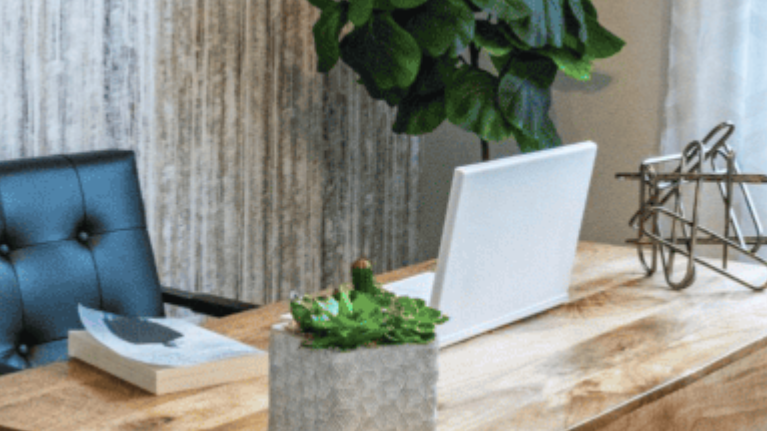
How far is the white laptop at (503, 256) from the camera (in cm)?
209.2
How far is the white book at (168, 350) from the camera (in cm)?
192.7
